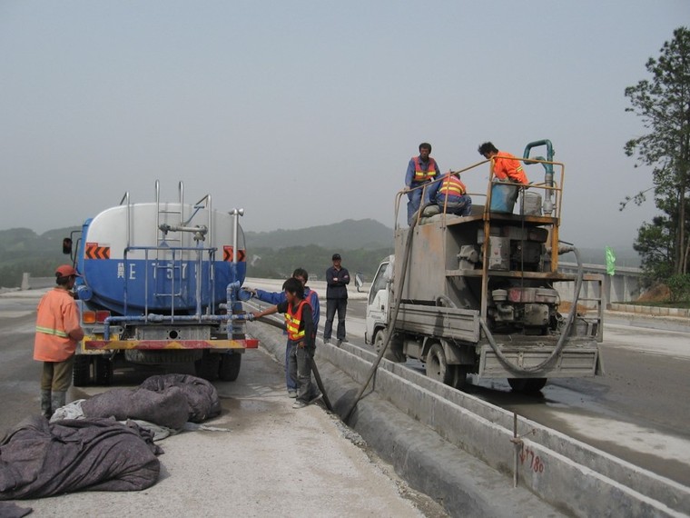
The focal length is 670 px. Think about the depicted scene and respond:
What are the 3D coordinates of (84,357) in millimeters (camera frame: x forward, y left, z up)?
(10023, 3909, -1480)

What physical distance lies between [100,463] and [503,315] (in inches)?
222

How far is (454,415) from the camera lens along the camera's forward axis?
5.86 metres

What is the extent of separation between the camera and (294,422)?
773 centimetres

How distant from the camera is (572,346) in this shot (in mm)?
9008

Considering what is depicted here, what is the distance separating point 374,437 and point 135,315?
407 cm

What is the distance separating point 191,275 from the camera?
9.70 meters

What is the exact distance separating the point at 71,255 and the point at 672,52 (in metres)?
32.9

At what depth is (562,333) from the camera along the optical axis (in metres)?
8.77

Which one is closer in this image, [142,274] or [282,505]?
[282,505]

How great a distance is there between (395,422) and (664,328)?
2013 cm

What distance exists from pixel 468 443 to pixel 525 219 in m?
4.45

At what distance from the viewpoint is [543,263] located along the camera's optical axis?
9703 mm

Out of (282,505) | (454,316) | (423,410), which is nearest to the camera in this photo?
(282,505)

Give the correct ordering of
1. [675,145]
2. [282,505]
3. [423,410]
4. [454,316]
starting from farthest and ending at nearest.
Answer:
1. [675,145]
2. [454,316]
3. [423,410]
4. [282,505]

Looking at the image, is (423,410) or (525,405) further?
(525,405)

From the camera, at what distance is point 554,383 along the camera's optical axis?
11.6 m

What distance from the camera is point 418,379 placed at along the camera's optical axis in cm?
803

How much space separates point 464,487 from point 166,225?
20.2 ft

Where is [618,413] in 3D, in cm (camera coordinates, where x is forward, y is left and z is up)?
(902, -370, -208)

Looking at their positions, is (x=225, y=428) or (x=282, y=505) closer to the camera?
(x=282, y=505)

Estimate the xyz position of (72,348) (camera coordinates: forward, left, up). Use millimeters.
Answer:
(7012, 2868, -940)

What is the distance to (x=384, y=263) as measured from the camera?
13.0 m
